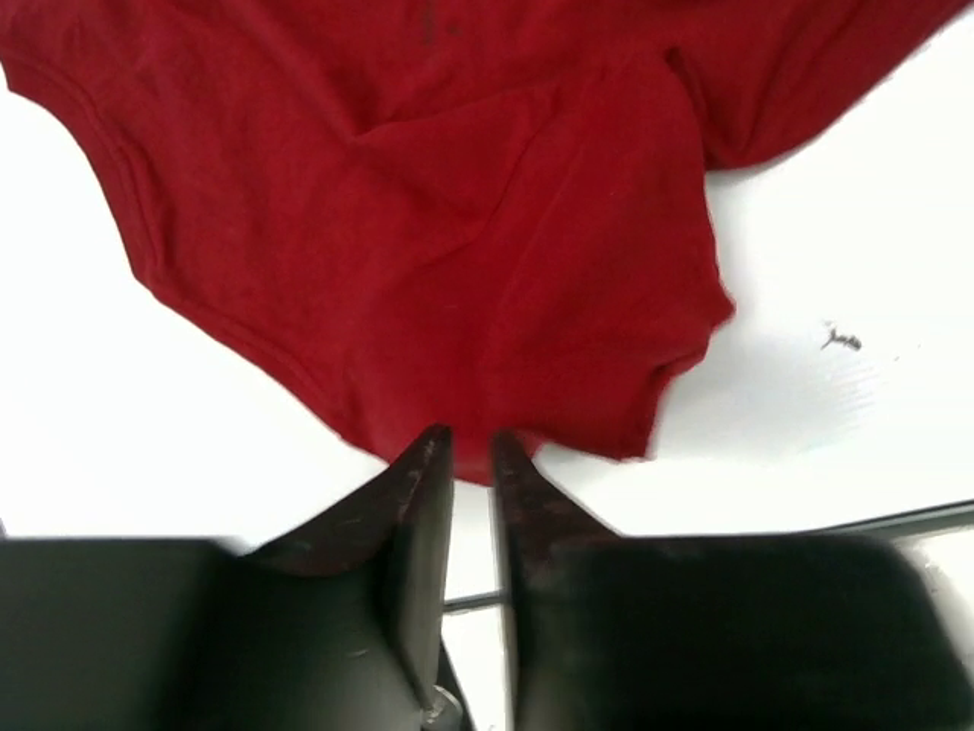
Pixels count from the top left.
| the red cloth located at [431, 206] distance from viewpoint | 27.2 cm. |
| the red cloth offset left or right of the gripper | Left 2.1 cm. |
